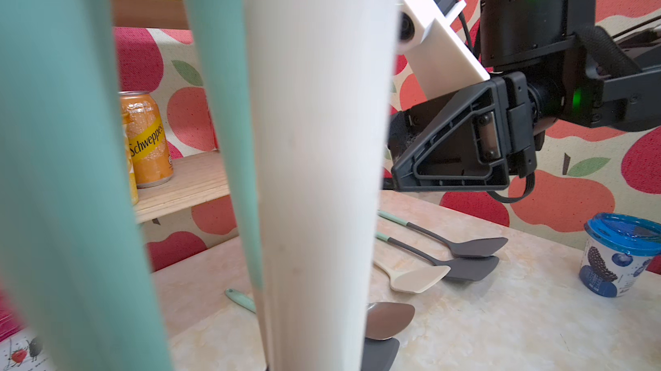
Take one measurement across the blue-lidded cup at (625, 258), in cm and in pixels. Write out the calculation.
Real size: about 12.2 cm
Edges: (621, 293), (630, 215)
Size in pixels = sqrt((630 - 621)^2 + (293 - 215)^2) = 79 px
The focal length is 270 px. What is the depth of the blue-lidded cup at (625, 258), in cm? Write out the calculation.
Distance = focal length * real size / size in pixels = 270 * 12.2 / 79 = 41.7 cm
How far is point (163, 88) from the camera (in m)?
0.539
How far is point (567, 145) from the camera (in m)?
0.590
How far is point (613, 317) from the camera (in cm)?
42.5
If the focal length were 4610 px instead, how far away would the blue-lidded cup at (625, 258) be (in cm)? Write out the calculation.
Distance = focal length * real size / size in pixels = 4610 * 12.2 / 79 = 711.9 cm
